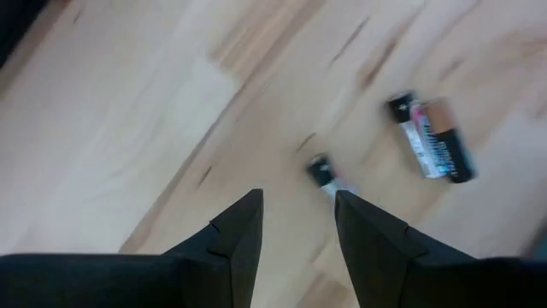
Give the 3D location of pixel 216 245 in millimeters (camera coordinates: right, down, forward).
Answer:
(-14, 20, 63)

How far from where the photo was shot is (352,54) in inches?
5.47

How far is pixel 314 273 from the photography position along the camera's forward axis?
157 mm

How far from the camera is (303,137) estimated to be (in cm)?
14.3

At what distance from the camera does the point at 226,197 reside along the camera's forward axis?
5.67 inches

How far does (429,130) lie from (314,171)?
6.7 centimetres

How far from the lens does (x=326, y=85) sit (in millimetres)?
140

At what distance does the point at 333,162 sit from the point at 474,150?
8.2 centimetres

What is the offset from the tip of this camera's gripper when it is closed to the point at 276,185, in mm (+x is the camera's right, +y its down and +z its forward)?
(-10, -4, 36)

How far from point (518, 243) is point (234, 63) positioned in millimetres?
198

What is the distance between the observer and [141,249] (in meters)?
0.144

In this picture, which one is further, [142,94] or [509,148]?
[509,148]

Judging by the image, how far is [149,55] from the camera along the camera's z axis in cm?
12.9

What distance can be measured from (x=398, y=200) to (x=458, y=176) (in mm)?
35

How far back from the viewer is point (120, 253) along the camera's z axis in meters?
0.143

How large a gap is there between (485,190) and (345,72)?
10.9 centimetres

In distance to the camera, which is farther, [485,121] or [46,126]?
[485,121]

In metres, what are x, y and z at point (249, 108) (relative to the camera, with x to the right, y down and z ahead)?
(-0.013, -0.024, 0.138)

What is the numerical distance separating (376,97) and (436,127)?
38mm

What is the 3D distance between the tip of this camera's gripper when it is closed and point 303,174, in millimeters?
39

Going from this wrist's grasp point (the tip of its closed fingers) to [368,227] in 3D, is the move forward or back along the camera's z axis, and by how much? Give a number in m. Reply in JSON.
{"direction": "back", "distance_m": 0.034}

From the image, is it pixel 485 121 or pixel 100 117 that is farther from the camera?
pixel 485 121

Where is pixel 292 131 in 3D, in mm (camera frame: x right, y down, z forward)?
(9, -13, 142)

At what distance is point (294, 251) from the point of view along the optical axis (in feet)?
0.503

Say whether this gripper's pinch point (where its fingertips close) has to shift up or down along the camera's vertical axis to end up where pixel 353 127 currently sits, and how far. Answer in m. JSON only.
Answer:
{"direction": "up", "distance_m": 0.034}
